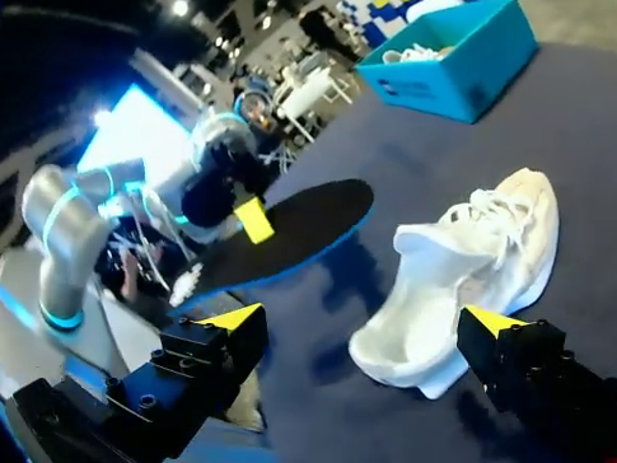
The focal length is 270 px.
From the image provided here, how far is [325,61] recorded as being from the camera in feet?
11.443

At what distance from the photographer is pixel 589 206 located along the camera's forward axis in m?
0.177

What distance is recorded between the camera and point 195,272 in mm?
258

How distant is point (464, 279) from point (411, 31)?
0.761 m

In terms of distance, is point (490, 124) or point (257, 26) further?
point (257, 26)

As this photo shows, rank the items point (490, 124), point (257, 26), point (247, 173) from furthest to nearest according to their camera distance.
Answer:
1. point (257, 26)
2. point (490, 124)
3. point (247, 173)

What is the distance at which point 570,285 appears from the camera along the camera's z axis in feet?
0.562

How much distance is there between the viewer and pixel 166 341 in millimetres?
75

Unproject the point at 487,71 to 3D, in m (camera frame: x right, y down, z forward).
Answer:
(0.309, -0.289, 0.336)

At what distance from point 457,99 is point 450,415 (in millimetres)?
476

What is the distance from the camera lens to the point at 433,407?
0.227 metres

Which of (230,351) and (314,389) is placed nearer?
(230,351)

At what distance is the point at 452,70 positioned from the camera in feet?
1.081

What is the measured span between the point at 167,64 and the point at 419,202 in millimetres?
6822

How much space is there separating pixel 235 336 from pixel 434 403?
0.265 m

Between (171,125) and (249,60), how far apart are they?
16.310 feet

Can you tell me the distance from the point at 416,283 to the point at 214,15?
7199 mm

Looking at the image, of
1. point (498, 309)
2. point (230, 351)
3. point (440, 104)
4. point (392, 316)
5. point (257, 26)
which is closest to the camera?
point (230, 351)

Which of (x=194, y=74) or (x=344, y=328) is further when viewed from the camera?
(x=194, y=74)

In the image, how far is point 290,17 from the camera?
505.2cm

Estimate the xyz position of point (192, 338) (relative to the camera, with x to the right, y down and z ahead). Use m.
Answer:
(-0.039, 0.034, 0.076)

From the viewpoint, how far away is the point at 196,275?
25.5 cm

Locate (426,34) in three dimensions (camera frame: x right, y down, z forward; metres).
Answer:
(0.324, -0.590, 0.583)
